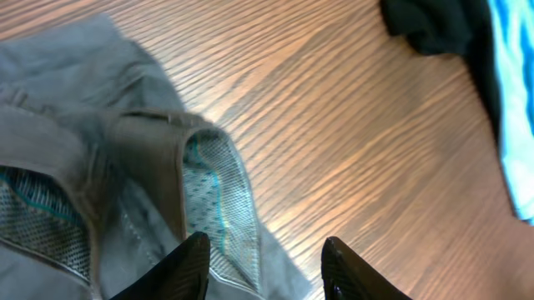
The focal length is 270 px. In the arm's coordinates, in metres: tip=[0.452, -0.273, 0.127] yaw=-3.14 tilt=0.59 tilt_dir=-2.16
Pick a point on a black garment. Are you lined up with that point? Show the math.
Black garment: pixel (444, 25)
Spot straight below the gripper: (209, 195)
Error right in the image: about 0.241 m
Error up in the image: about 0.176 m
Image right, in the arm's axes = (cos(yaw), sin(yaw)) = (cos(-3.14), sin(-3.14)) = (-1.000, -0.002)
Image up, in the arm's axes = (-sin(yaw), cos(yaw)) = (0.002, -1.000)
Move = error right * image right + error up * image up = 0.241 * (-1.000, -0.002) + 0.176 * (0.002, -1.000) = (-0.241, -0.176) m
New position = tip + move = (0.452, -0.273) + (-0.241, -0.176) = (0.211, -0.449) m
Length of the move = sqrt((-0.241)^2 + (-0.176)^2) = 0.298 m
Lined up (within 0.02 m)? 0.298 >= 0.02, so no
